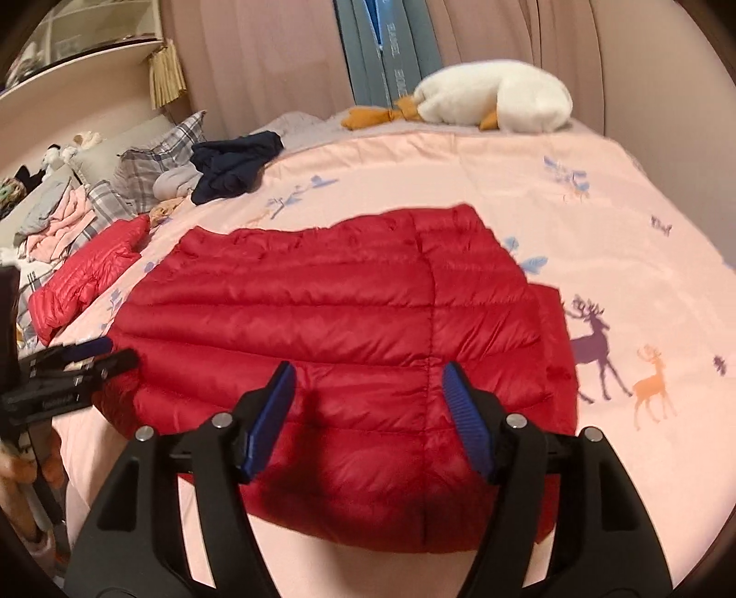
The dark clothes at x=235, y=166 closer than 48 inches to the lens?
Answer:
yes
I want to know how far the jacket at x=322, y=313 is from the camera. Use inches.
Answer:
6.2 inches
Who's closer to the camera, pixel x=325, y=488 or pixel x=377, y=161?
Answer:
pixel x=325, y=488
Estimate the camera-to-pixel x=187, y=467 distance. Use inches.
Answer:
2.3 inches
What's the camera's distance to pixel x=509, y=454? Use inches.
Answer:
2.4 inches
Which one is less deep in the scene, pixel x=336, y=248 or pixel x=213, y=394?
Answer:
pixel x=213, y=394
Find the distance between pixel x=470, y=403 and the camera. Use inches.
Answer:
3.3 inches
